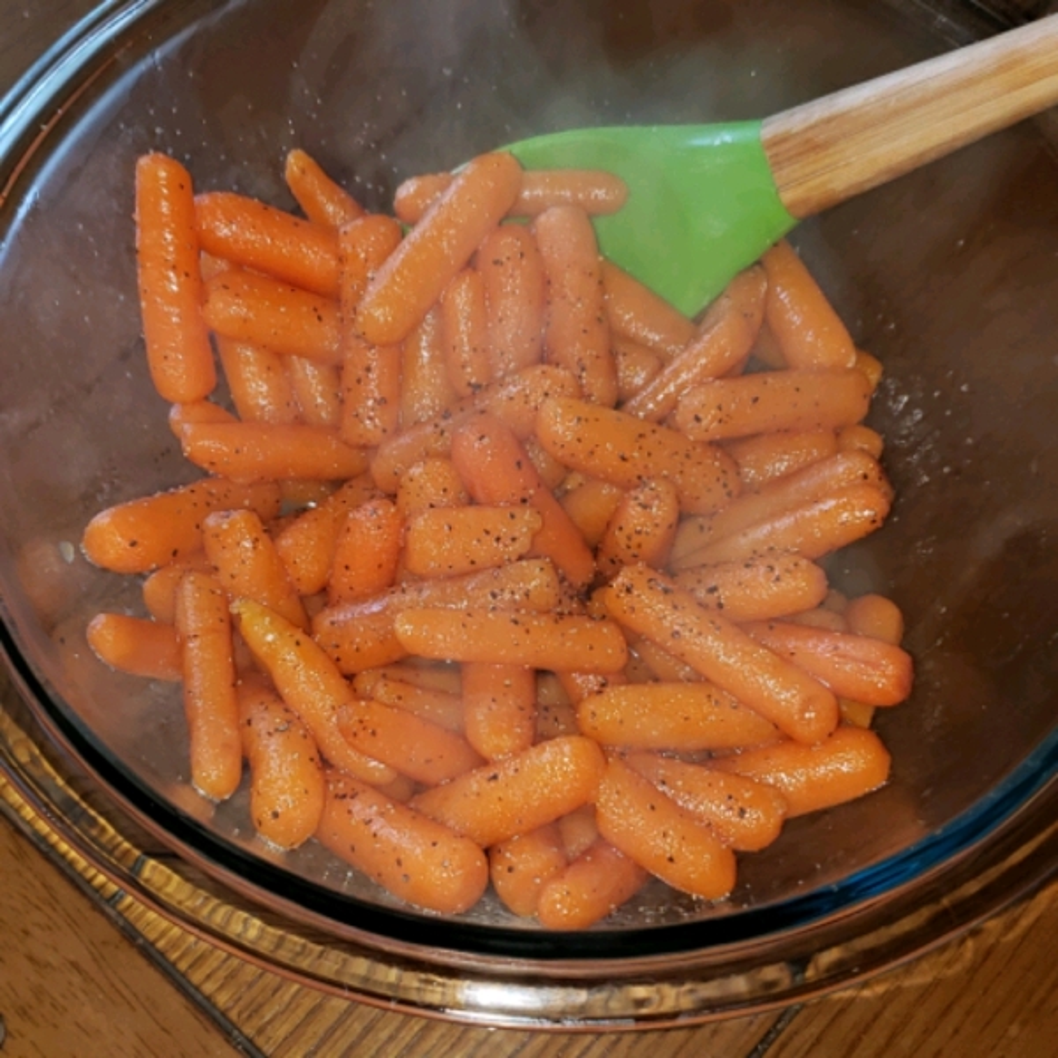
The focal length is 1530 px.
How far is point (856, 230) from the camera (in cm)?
34.0
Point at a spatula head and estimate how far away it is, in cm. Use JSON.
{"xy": [676, 200], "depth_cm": 34.4}
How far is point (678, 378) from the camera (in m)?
0.335
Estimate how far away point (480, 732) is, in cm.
29.9
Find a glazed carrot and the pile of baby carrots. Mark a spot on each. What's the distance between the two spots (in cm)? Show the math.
Glazed carrot: at (171, 283), depth ≈ 32.3 cm
Pile of baby carrots: at (499, 540), depth ≈ 31.4 cm
Difference in the image plane ≈ 8.8 cm
Depth difference = 32.3 − 31.4 = 0.9 cm
Distance = √(difference in the image plane² + depth difference²) = √(8.8² + 0.9²) = 8.8 cm
